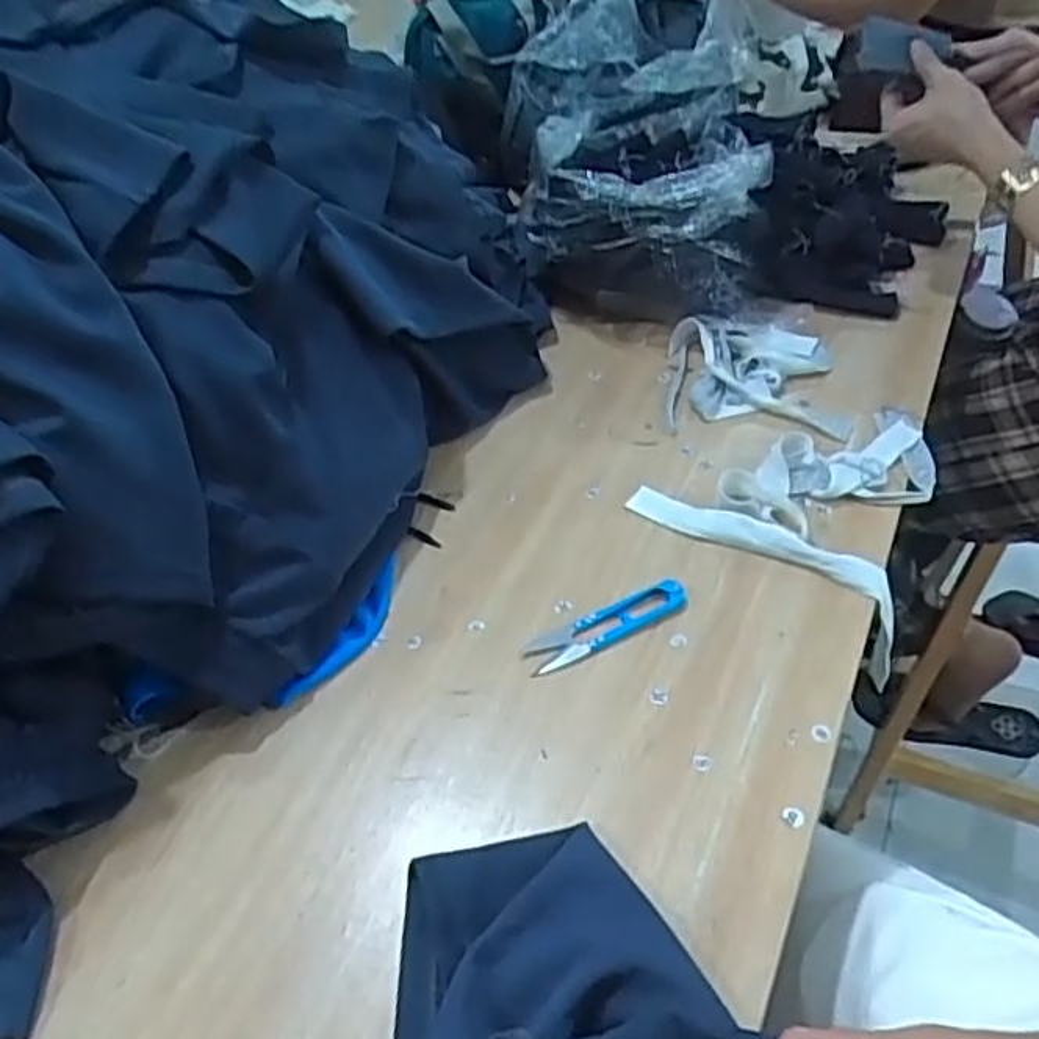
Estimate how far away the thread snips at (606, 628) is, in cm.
63.8
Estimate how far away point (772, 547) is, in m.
0.685
